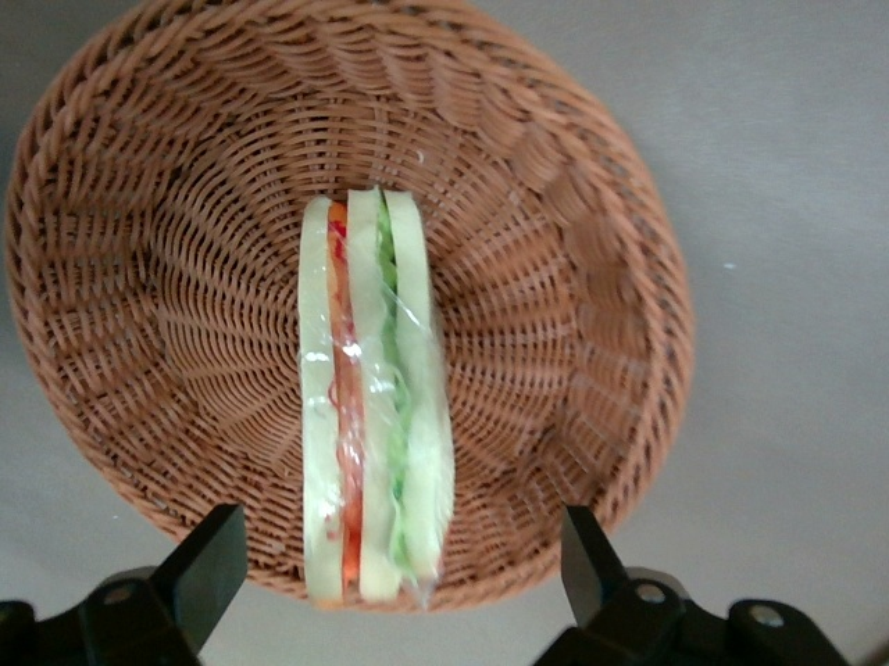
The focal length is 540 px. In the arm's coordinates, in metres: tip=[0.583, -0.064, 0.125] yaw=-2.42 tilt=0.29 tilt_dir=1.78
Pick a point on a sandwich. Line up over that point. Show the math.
Sandwich: pixel (375, 403)
Where the gripper would land: (427, 449)
Error right in the picture ≈ -0.018 m
Error up in the picture ≈ 0.016 m
Picture right, in the arm's axes = (cos(yaw), sin(yaw)) = (cos(-2.42), sin(-2.42)) = (-0.751, -0.661)
Picture up, in the arm's axes = (-sin(yaw), cos(yaw)) = (0.661, -0.751)
Move = error right * picture right + error up * picture up = -0.018 * (-0.751, -0.661) + 0.016 * (0.661, -0.751) = (0.024, 0.000) m
Target = tip + move = (0.583, -0.064) + (0.024, 0.000) = (0.607, -0.064) m
Length of the move = sqrt(0.024^2 + 0.000^2) = 0.024 m
Already lined up (within 0.02 m)? 0.024 >= 0.02, so no
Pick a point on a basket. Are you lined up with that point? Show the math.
Basket: pixel (584, 276)
Where the gripper would land: (427, 449)
Error right in the picture ≈ 0.057 m
Error up in the picture ≈ 0.044 m
Picture right, in the arm's axes = (cos(yaw), sin(yaw)) = (cos(-2.42), sin(-2.42)) = (-0.751, -0.661)
Picture up, in the arm's axes = (-sin(yaw), cos(yaw)) = (0.661, -0.751)
Move = error right * picture right + error up * picture up = 0.057 * (-0.751, -0.661) + 0.044 * (0.661, -0.751) = (-0.014, -0.071) m
Target = tip + move = (0.583, -0.064) + (-0.014, -0.071) = (0.569, -0.135) m
Length of the move = sqrt((-0.014)^2 + (-0.071)^2) = 0.072 m
Lined up (within 0.02 m)? 0.072 >= 0.02, so no
